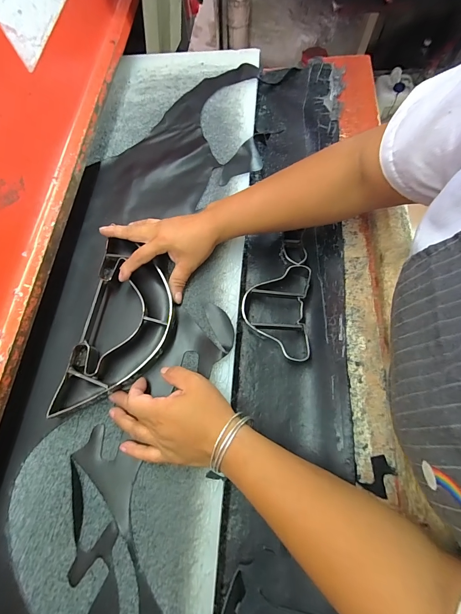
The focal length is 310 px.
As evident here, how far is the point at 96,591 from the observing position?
1.093 ft

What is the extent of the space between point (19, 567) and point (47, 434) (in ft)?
0.431

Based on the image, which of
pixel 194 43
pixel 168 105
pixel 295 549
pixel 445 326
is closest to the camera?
pixel 445 326

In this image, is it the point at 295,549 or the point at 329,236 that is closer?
the point at 295,549

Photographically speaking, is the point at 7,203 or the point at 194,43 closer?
the point at 7,203

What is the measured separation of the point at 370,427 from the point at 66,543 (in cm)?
36.9

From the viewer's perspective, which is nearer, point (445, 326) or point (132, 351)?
point (445, 326)

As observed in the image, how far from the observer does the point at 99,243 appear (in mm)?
449

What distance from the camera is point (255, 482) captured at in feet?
0.992

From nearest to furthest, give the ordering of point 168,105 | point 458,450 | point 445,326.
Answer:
point 458,450, point 445,326, point 168,105

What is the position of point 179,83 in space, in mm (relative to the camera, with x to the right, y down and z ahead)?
(-104, -442, 561)

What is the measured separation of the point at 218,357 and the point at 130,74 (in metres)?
0.593

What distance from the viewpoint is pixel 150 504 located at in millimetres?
358

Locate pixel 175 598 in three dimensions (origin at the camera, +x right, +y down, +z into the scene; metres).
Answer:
(-0.060, 0.291, 0.332)

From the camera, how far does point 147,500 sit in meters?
0.359

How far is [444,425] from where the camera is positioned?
21.9 centimetres

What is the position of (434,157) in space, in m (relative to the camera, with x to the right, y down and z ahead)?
(0.175, -0.132, 0.279)

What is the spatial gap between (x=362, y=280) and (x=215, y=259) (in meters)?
0.209

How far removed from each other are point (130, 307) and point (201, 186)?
230 mm

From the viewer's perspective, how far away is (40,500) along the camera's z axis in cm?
35.8

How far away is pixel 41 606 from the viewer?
1.082 ft

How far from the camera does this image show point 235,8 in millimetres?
1392

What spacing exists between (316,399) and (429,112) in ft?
1.065
